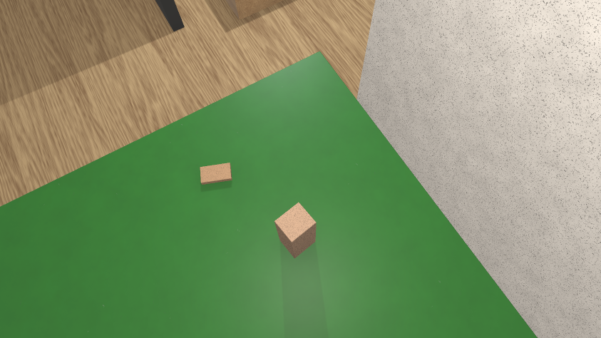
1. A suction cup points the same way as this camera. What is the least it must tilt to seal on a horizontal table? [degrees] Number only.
24
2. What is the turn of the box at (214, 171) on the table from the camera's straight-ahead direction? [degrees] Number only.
84
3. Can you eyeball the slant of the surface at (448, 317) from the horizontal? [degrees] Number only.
0
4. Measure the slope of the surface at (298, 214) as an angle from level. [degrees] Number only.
0
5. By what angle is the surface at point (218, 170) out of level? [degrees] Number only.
0
